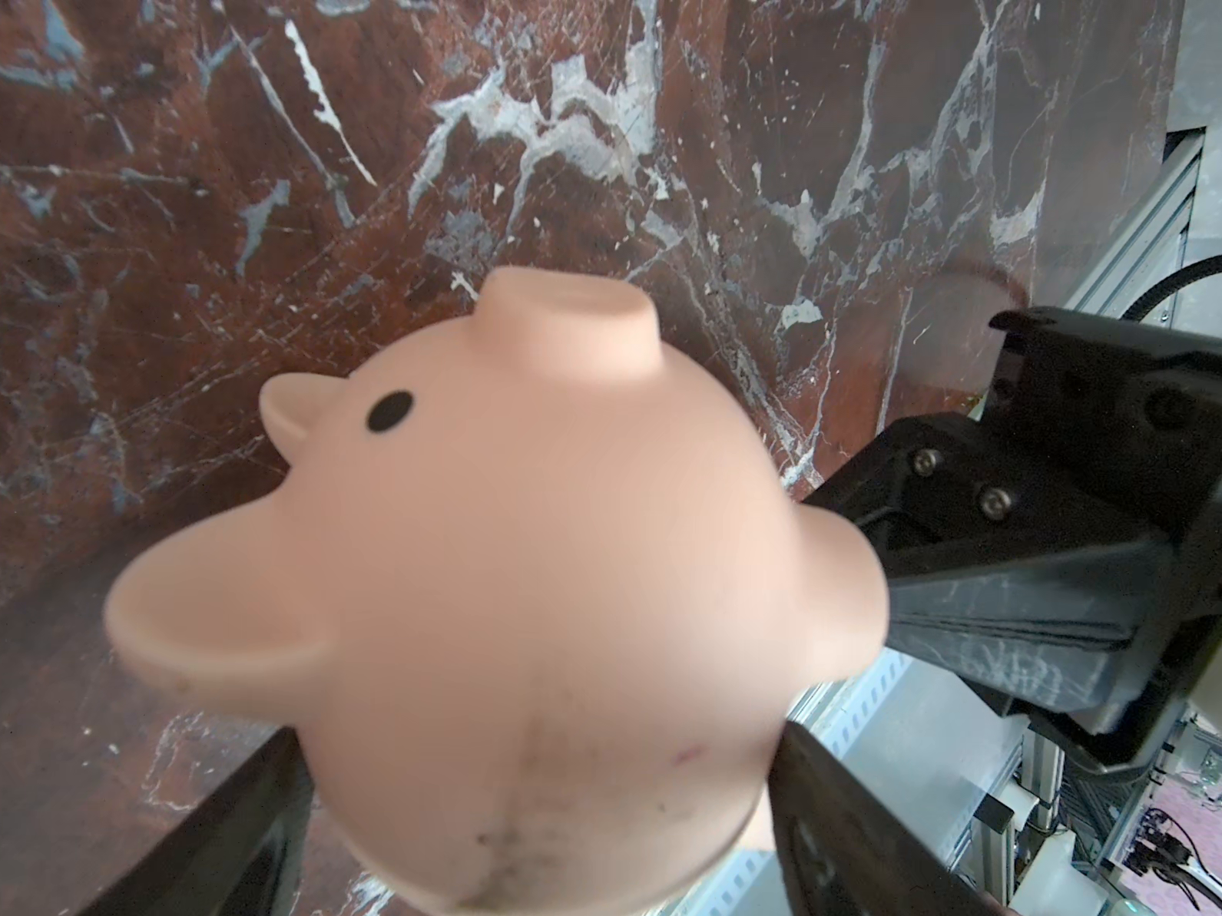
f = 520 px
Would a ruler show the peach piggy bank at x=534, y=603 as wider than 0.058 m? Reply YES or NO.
YES
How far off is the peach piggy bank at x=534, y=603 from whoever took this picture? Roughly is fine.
I'd say 6 cm.
